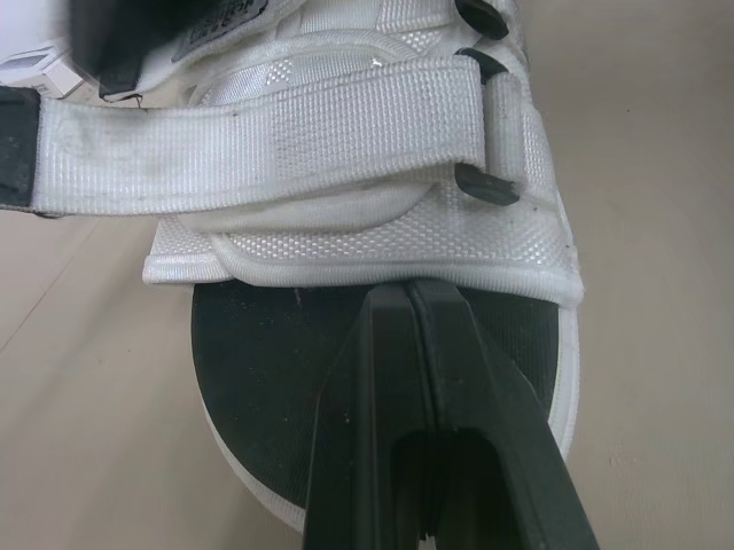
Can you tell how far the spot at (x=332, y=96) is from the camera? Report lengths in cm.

9.3

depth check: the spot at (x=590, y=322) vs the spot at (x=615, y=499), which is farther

spot at (x=590, y=322)

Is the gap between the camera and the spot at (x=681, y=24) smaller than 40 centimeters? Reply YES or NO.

YES

